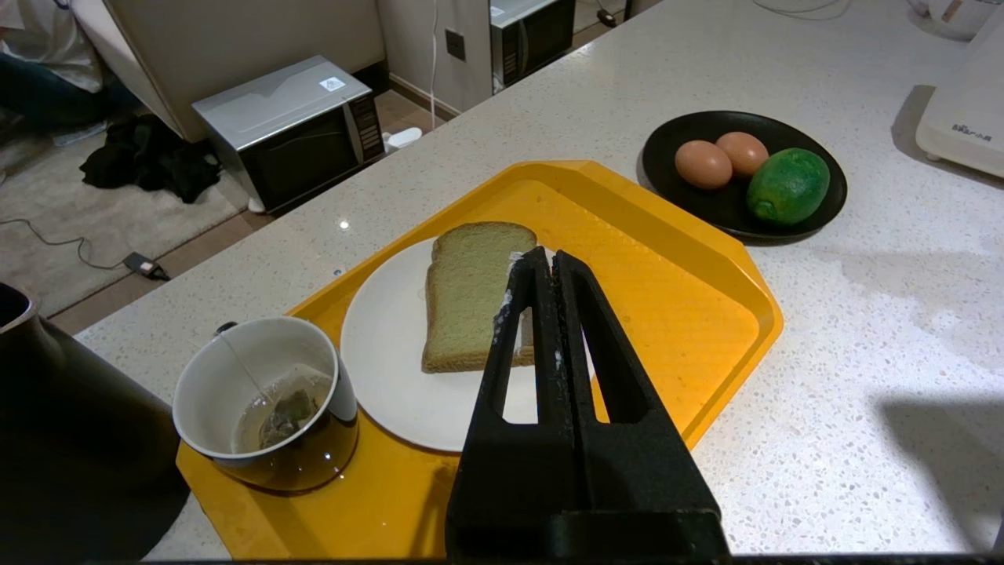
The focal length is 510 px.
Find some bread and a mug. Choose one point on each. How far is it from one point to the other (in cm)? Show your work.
Bread: pixel (472, 249), depth ≈ 44.4 cm
Mug: pixel (263, 346), depth ≈ 33.5 cm
Difference in the image plane ≈ 14.9 cm
Depth difference = 44.4 - 33.5 = 10.9 cm
Distance = √(difference in the image plane² + depth difference²) = √(14.9² + 10.9²) = 18.5 cm
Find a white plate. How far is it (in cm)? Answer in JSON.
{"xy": [420, 402], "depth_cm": 38.0}
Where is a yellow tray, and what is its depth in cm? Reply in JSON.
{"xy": [685, 287], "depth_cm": 45.9}
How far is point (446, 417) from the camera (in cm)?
37.2
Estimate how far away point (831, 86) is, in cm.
66.8
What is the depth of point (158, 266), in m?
1.71
